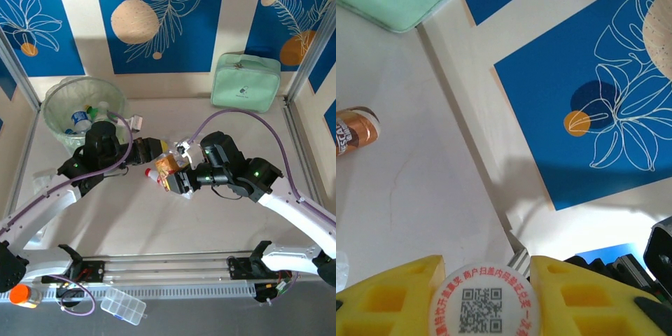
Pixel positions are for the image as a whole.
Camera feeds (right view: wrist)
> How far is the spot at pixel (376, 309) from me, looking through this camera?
6.6 centimeters
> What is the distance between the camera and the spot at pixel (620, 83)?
62.3 centimeters
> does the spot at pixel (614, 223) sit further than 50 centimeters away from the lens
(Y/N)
Y
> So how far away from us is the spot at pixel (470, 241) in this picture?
58.6 centimeters
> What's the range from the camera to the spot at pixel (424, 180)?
52.8 centimeters
